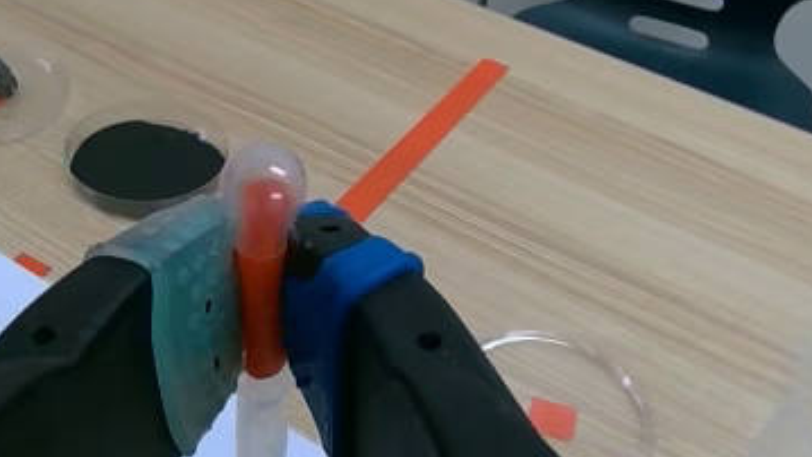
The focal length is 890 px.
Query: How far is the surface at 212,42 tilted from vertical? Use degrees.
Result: approximately 90 deg
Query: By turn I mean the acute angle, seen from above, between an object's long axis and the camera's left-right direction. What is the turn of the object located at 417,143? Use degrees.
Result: approximately 61 deg
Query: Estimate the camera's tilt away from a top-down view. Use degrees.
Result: approximately 47 deg
